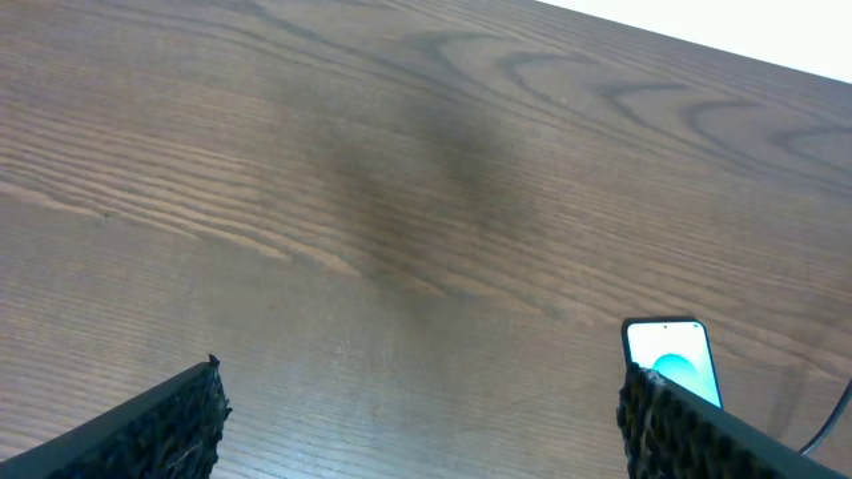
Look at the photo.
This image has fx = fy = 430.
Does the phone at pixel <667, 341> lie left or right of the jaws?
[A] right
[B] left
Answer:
A
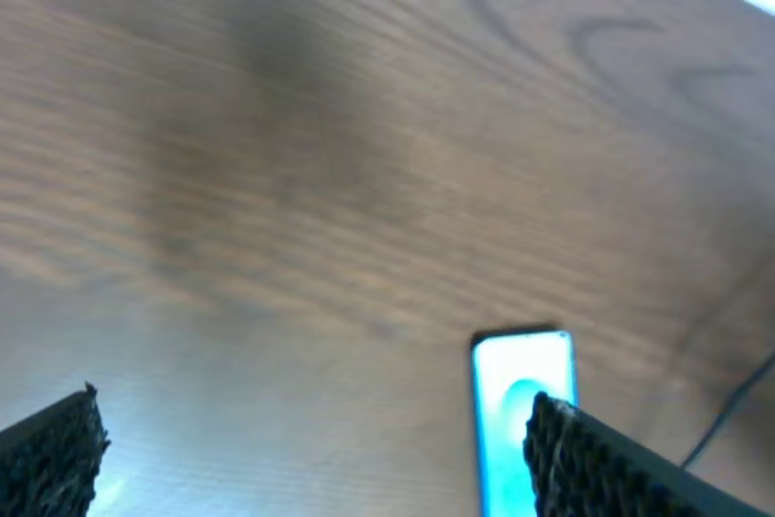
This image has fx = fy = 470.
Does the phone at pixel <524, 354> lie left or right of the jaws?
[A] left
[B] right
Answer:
B
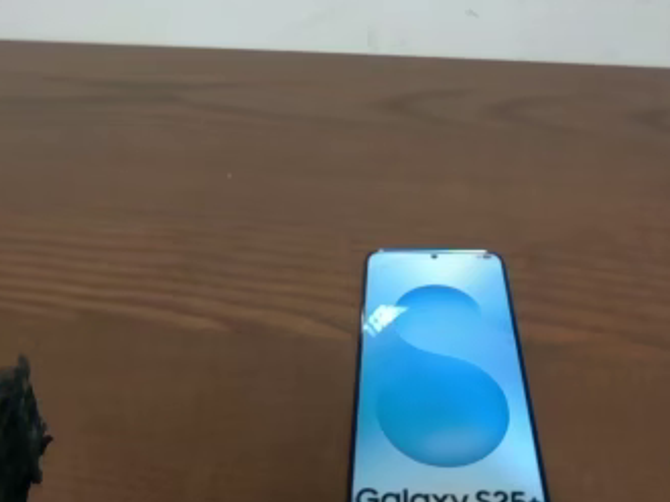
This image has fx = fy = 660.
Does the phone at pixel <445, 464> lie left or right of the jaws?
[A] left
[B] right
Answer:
B
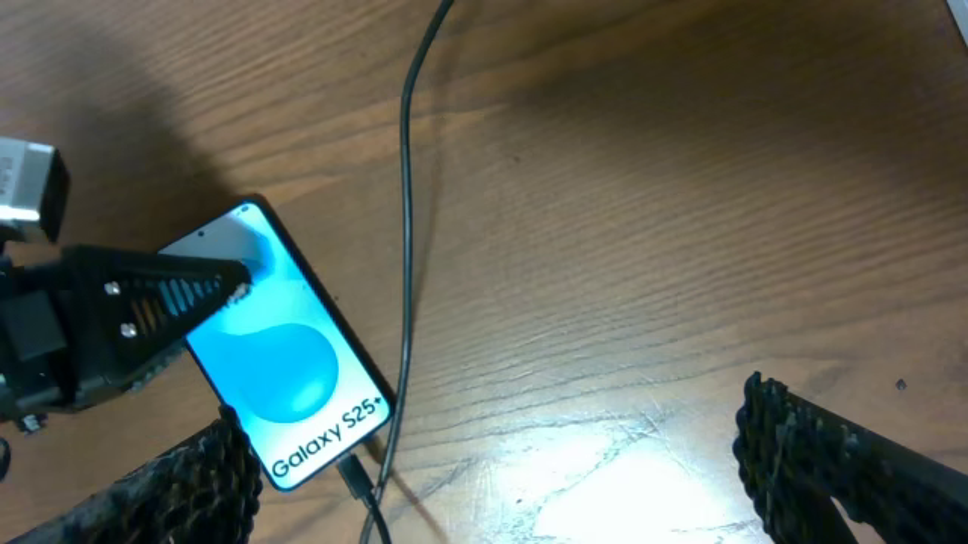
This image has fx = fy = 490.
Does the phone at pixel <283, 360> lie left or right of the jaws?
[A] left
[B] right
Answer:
A
